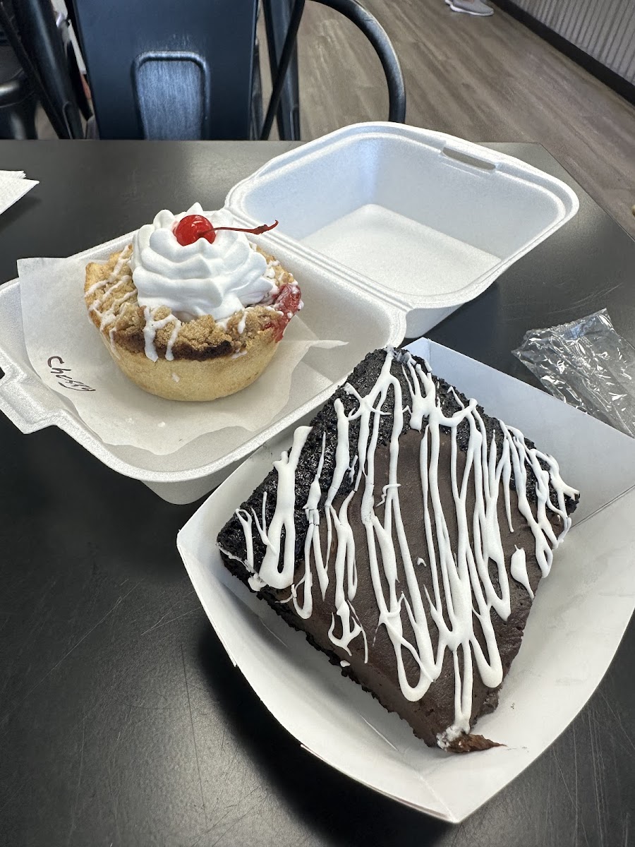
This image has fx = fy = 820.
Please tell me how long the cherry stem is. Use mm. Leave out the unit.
34
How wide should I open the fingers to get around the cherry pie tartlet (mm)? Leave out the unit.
86
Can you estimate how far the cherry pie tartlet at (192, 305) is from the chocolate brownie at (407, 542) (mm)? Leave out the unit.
135
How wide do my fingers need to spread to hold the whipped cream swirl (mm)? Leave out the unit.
58
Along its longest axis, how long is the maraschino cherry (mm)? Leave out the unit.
41
